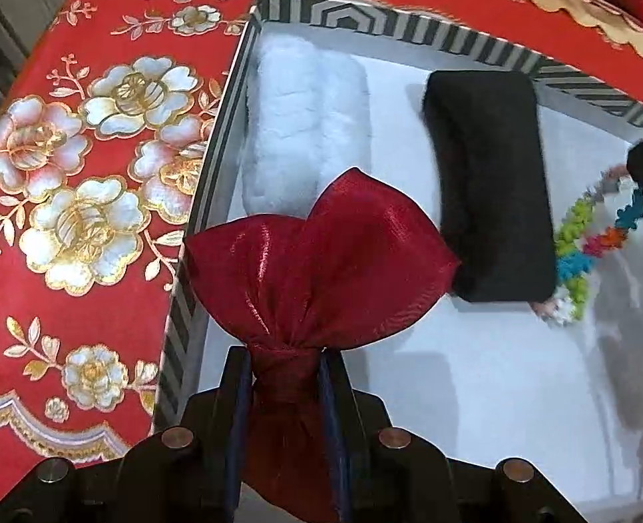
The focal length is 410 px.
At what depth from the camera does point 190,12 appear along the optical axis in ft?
0.661

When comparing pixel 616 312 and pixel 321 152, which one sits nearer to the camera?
pixel 321 152

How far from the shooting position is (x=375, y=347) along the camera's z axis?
16.1cm

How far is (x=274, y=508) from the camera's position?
0.456ft

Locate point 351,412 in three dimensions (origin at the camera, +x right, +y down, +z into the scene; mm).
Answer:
(7, 34, 89)

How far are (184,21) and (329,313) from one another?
0.193 metres

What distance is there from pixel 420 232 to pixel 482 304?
0.248ft

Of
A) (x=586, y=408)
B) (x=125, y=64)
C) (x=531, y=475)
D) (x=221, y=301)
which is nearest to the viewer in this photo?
(x=531, y=475)

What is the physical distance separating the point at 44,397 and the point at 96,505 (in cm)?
11.2

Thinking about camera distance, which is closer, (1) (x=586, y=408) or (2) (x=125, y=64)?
(1) (x=586, y=408)

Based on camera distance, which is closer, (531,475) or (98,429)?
(531,475)

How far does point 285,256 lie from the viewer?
12.0cm

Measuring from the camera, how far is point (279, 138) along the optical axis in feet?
0.463

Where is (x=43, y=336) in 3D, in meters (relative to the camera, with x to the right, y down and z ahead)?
(-0.121, 0.033, 0.148)

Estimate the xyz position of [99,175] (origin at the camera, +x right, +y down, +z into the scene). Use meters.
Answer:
(-0.103, -0.041, 0.170)

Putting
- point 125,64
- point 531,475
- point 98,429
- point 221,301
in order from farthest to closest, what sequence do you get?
1. point 125,64
2. point 98,429
3. point 221,301
4. point 531,475

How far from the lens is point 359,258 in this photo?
115 millimetres

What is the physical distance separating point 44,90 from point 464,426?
0.264m

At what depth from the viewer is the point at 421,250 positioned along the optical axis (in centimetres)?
11.2

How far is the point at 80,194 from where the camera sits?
0.166 meters

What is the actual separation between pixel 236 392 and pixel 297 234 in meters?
0.050

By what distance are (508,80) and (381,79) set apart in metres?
0.065

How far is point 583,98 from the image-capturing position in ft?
0.619
